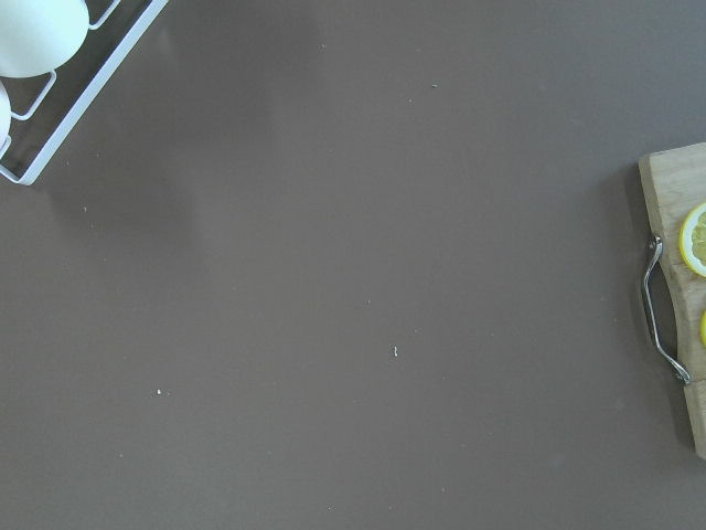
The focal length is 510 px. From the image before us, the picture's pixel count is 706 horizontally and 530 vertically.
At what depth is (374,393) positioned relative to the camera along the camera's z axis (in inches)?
15.65

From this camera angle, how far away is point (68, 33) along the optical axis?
304mm

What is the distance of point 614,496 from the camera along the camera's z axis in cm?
39.9

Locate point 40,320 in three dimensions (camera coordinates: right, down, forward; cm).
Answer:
(-24.2, 4.1, 39.6)

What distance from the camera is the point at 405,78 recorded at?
1.291ft

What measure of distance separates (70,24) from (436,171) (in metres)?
0.259

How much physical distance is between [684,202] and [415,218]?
0.199 m

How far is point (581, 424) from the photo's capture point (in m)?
0.398

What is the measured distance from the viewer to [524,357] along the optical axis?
1.304ft

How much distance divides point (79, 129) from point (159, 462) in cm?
26.4

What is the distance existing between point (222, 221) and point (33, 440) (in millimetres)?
225

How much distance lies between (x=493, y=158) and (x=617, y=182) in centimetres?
9.7

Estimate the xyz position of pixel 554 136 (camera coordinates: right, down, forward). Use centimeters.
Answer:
(15.4, -10.1, 39.5)

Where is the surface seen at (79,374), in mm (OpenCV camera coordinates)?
(-212, 83, 397)

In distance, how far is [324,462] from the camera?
399mm

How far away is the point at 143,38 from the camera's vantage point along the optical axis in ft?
1.288

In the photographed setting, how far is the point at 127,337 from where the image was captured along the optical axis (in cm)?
39.7

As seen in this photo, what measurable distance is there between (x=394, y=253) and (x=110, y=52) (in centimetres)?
26.4
